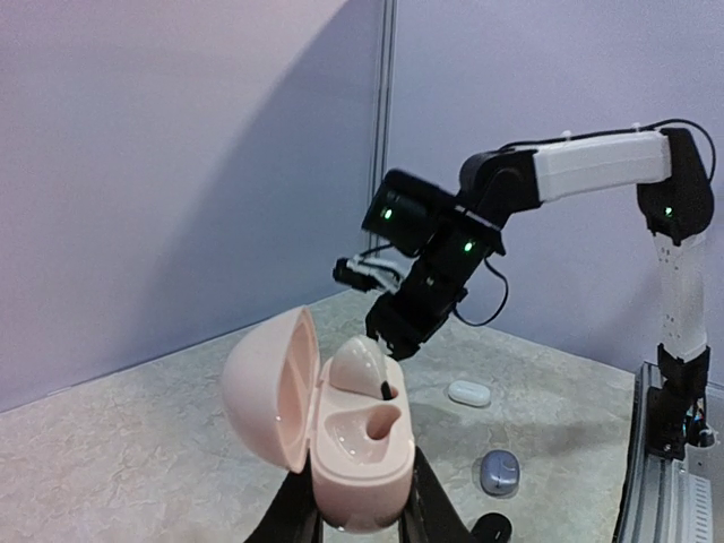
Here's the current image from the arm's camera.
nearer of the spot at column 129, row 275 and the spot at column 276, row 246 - the spot at column 129, row 275
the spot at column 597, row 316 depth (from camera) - 0.702 m
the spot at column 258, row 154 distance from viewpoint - 0.698 m
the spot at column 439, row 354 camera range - 0.689 m
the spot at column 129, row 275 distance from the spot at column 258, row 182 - 0.300 m
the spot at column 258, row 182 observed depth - 0.715 m
